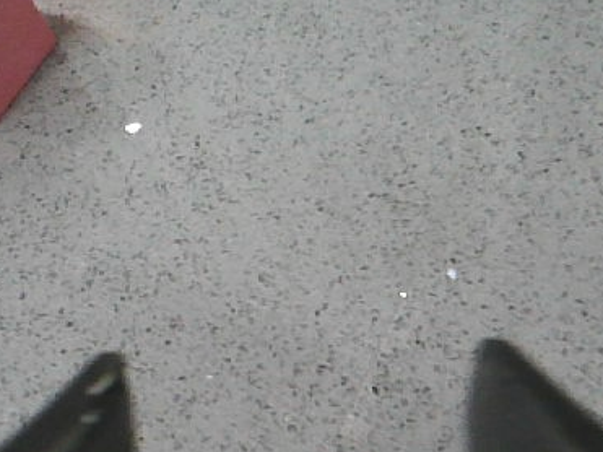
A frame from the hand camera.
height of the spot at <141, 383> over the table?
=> ~0.0 centimetres
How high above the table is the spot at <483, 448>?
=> ~17.4 centimetres
